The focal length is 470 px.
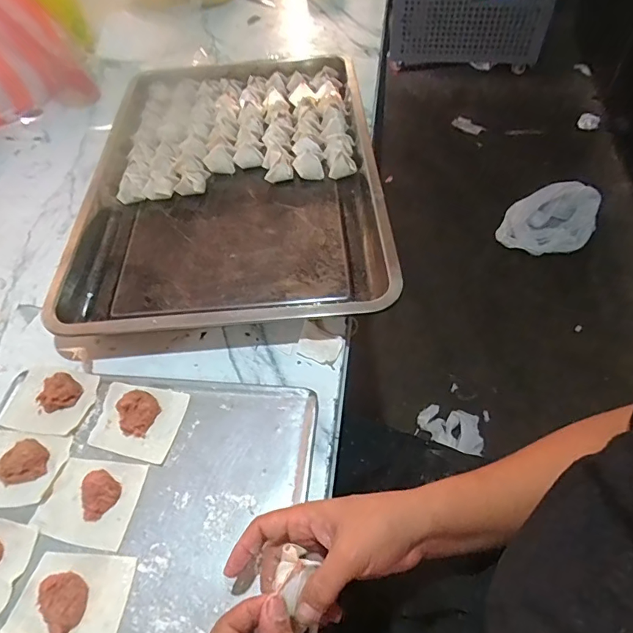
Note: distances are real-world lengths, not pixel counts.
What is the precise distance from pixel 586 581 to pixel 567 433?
16.0 centimetres

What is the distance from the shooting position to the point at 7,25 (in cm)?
78.2

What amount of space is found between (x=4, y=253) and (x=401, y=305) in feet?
3.45

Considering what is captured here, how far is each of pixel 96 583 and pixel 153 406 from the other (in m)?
0.15

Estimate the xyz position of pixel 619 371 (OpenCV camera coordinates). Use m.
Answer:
(0.848, 0.155, 1.307)

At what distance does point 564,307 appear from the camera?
1421 mm

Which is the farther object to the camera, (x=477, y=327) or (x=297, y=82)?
(x=477, y=327)

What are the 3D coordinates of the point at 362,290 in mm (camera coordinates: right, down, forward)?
(55, -31, 559)

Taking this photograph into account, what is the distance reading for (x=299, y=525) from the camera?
0.34m

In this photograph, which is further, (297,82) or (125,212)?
(297,82)

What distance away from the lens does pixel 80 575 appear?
388mm

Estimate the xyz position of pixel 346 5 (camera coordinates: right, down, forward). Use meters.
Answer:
(0.067, -0.702, 1.055)

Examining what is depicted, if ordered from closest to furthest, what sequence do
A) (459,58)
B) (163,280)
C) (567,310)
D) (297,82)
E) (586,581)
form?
(586,581) → (163,280) → (297,82) → (567,310) → (459,58)

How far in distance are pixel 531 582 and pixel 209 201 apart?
59.2 centimetres

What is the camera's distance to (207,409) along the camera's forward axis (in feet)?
1.55

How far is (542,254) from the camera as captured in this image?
1.46m

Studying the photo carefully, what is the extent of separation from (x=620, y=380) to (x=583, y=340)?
148 millimetres

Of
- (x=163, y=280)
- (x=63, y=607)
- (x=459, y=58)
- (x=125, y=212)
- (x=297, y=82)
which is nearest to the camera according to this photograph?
(x=63, y=607)

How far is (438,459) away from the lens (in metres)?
0.46

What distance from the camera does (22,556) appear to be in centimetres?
40.1

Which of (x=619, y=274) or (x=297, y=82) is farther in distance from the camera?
(x=619, y=274)

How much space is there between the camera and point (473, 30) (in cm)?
174.6

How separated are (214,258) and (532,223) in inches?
47.25
